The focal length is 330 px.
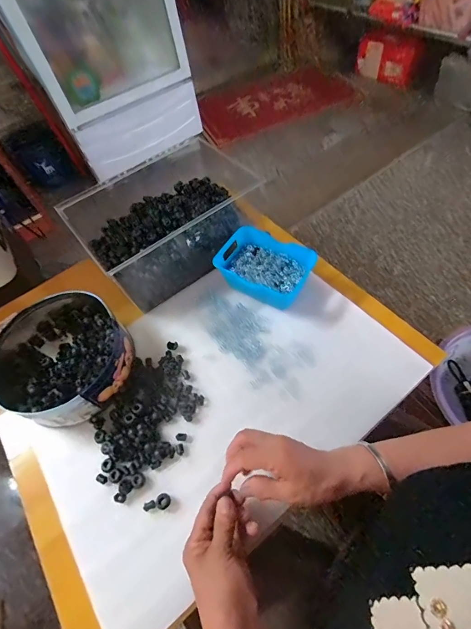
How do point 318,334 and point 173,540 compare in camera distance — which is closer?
point 173,540

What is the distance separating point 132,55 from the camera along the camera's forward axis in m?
1.42

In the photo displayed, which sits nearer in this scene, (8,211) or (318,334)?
(318,334)

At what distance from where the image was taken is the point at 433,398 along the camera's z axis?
65.4 cm

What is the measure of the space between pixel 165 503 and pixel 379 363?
35.0 centimetres

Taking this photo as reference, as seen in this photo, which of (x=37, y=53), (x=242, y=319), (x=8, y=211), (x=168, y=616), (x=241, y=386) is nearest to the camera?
(x=168, y=616)

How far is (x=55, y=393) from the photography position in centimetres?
48.1

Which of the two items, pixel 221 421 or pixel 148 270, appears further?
pixel 148 270

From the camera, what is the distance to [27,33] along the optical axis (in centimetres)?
111.7

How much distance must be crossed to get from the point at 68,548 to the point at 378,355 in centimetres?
48.4

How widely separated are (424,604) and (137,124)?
1766mm

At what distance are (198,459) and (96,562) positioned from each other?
0.516 feet

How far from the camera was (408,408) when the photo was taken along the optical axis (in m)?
0.66

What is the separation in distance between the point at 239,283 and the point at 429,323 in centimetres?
82.4

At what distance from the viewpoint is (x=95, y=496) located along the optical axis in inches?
17.39

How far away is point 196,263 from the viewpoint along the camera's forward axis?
1.873ft

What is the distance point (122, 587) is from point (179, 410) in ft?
0.66

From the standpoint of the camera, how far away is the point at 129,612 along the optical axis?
38.1cm

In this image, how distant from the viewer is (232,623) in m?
0.32

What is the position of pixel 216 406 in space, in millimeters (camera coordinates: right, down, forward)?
(-27, 134, 488)

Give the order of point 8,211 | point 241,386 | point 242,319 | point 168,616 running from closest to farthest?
point 168,616 → point 241,386 → point 242,319 → point 8,211

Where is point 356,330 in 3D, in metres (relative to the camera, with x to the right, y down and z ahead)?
(0.194, 0.025, 0.523)

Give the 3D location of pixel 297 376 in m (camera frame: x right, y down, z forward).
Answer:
(0.094, 0.093, 0.500)
